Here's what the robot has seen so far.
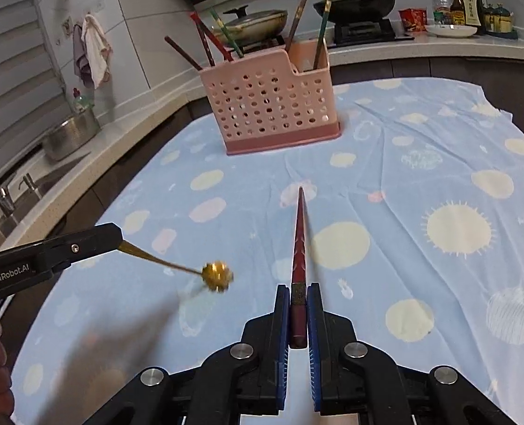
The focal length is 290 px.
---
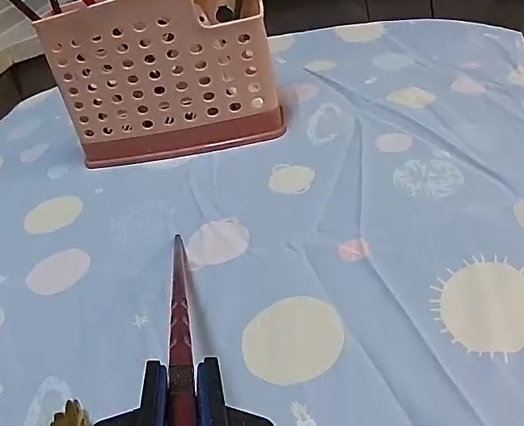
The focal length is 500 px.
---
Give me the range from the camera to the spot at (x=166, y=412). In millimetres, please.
~106 mm
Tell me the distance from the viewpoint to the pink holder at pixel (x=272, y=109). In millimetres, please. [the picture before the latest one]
~398 mm
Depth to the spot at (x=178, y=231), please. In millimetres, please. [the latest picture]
~334 mm
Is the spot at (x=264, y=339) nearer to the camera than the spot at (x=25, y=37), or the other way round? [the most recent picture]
the spot at (x=264, y=339)
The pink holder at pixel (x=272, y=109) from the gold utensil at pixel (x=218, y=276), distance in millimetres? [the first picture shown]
~260 mm
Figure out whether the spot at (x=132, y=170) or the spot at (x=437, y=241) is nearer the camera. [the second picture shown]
the spot at (x=437, y=241)
